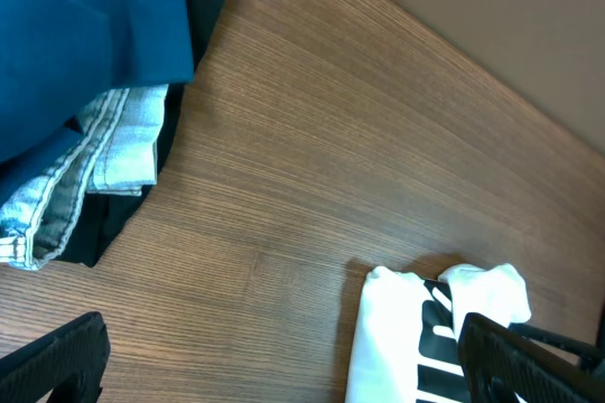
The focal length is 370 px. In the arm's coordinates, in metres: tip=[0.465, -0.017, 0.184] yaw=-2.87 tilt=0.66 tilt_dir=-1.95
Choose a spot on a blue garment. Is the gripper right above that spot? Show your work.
Blue garment: at (25, 56)
Going straight down, the gripper lands at: (173, 260)
Gap right in the image ≈ -0.075 m
Gap up in the image ≈ 0.092 m
Image right, in the arm's axes = (cos(yaw), sin(yaw)) = (cos(-2.87), sin(-2.87)) = (-0.963, -0.268)
Image up, in the arm's axes = (-sin(yaw), cos(yaw)) = (0.268, -0.963)
Move = gap right × image right + gap up × image up = -0.075 × (-0.963, -0.268) + 0.092 × (0.268, -0.963) = (0.097, -0.068) m
New position = tip + move = (0.465, -0.017) + (0.097, -0.068) = (0.562, -0.085) m
Distance to move = √(0.097² + (-0.068)²) = 0.118 m
Lined up (within 0.02 m)? 0.118 ≥ 0.02, so no
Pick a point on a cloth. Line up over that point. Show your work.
Cloth: at (406, 369)
Going straight down, the gripper lands at: (173, 260)
Gap right in the image ≈ 0.194 m
Gap up in the image ≈ -0.100 m
Image right, in the arm's axes = (cos(yaw), sin(yaw)) = (cos(-2.87), sin(-2.87)) = (-0.963, -0.268)
Image up, in the arm's axes = (-sin(yaw), cos(yaw)) = (0.268, -0.963)
Move = gap right × image right + gap up × image up = 0.194 × (-0.963, -0.268) + (-0.100) × (0.268, -0.963) = (-0.214, 0.044) m
New position = tip + move = (0.465, -0.017) + (-0.214, 0.044) = (0.251, 0.027) m
Distance to move = √((-0.214)² + 0.044²) = 0.218 m
Lined up to begin with (within 0.02 m)? 0.218 ≥ 0.02, so no
